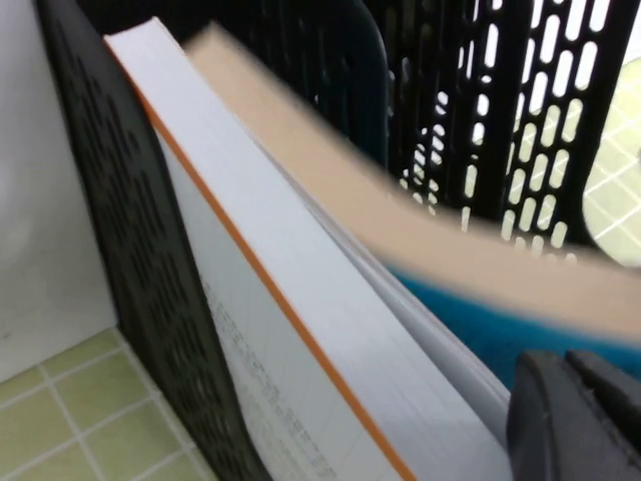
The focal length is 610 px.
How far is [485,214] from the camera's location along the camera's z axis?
394 millimetres

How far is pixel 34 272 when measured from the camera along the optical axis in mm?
341

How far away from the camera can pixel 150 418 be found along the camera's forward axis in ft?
1.302

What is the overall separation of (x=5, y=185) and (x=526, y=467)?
267mm

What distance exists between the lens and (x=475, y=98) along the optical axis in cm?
35.3

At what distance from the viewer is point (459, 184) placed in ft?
1.296

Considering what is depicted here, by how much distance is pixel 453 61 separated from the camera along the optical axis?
350 millimetres

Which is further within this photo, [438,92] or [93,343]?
[93,343]

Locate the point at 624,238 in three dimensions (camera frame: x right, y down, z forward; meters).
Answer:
(0.283, -0.006, 0.575)

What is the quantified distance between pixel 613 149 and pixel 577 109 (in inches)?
13.22

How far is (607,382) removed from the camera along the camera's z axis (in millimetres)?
99

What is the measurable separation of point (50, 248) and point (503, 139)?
0.262 metres

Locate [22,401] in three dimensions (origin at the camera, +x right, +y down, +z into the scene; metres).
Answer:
(-0.189, 0.098, 0.388)

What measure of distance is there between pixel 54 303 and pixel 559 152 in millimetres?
325

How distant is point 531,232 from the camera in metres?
0.415

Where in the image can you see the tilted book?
(401, 220)

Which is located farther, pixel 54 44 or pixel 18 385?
pixel 18 385
